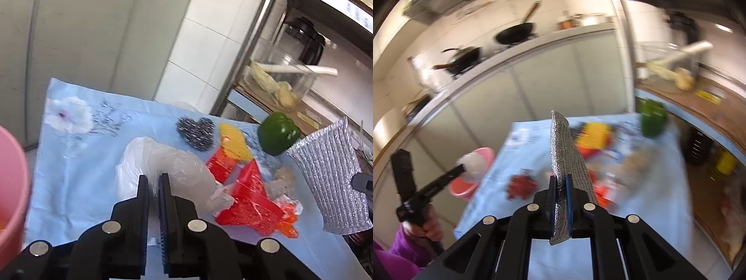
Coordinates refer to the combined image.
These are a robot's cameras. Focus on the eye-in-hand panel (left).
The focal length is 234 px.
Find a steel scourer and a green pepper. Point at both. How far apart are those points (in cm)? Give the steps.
Steel scourer: at (195, 131), depth ~ 37.5 cm
Green pepper: at (278, 134), depth ~ 42.3 cm
Offset in the image plane ~ 18.0 cm
Depth offset = 42.3 - 37.5 = 4.8 cm
Straight-line distance = sqrt(offset in the image plane**2 + depth offset**2) = sqrt(18.0**2 + 4.8**2) = 18.6 cm
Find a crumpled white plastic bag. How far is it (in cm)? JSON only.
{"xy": [168, 166], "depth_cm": 13.3}
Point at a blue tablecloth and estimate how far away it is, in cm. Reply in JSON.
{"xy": [76, 169], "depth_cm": 26.8}
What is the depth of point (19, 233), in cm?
17.5
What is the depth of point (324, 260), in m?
0.25
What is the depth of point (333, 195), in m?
0.20
